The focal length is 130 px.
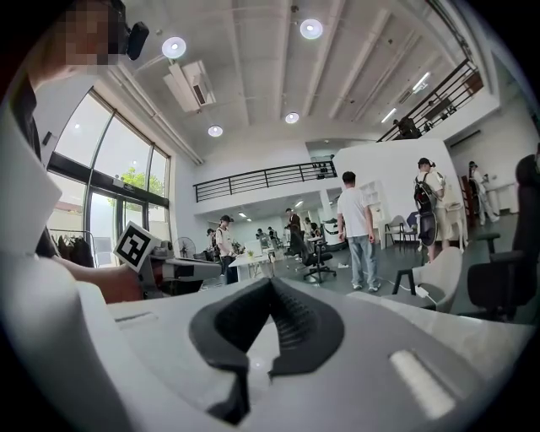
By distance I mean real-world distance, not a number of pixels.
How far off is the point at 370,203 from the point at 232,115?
6.213m

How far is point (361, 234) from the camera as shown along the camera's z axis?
1.516 meters

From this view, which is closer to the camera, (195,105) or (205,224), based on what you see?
(195,105)

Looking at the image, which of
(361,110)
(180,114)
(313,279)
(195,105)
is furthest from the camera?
(361,110)

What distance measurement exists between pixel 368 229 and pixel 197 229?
5445 millimetres

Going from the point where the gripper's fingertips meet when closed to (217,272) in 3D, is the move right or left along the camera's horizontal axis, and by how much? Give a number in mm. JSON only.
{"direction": "left", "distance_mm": 86}

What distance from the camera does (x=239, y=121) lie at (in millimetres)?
4850

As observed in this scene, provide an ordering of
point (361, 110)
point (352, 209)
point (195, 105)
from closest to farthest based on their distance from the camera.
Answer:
point (352, 209)
point (195, 105)
point (361, 110)

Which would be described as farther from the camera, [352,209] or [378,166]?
[378,166]

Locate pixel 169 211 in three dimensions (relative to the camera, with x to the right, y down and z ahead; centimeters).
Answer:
(-337.9, -13.2, 359.6)

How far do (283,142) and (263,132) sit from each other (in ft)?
3.495

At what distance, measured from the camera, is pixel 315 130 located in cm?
547.4

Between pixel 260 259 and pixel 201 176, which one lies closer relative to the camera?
pixel 260 259

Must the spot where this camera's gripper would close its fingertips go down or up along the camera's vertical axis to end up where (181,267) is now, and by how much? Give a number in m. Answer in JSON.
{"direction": "down", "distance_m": 0.034}

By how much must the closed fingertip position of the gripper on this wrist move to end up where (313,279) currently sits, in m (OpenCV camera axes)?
(0.874, 1.243, 2.217)

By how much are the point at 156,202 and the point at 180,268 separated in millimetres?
4439

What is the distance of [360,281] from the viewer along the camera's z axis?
1581 millimetres

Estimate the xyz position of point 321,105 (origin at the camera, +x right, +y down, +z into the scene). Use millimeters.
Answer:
(2435, -5255, 4737)

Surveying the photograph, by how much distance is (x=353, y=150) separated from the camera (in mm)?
3719

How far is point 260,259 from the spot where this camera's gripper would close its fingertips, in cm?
184.8

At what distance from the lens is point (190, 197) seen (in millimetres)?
4577

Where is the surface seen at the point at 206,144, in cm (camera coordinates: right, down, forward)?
(-305.5, -337.8, 524.5)

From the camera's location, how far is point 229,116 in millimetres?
4488

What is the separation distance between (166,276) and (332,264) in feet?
11.174

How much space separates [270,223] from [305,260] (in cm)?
424.7

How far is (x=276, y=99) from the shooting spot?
4109mm

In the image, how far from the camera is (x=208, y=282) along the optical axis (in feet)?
10.485
